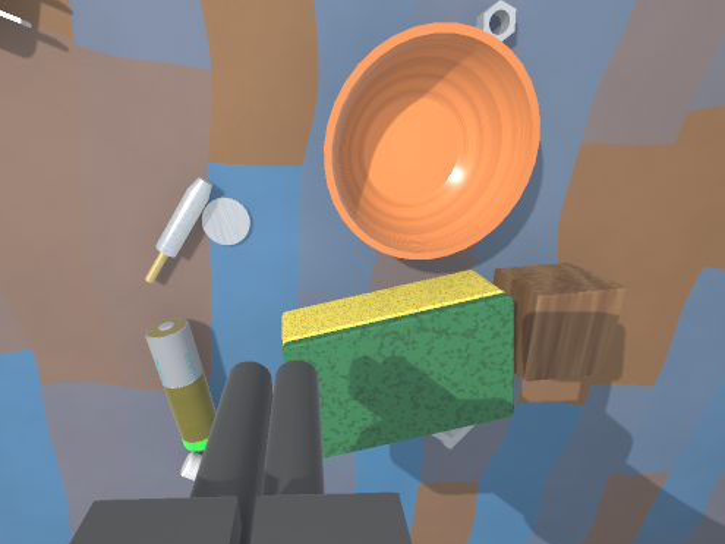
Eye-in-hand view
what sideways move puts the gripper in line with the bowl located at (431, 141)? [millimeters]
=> right by 65
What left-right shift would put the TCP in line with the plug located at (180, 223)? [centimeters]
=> left by 4.6
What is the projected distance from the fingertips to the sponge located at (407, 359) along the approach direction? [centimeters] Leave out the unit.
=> 6.0
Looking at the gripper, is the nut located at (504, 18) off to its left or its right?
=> right
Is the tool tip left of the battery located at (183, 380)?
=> no
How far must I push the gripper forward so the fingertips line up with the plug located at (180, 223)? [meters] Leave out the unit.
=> 0.084
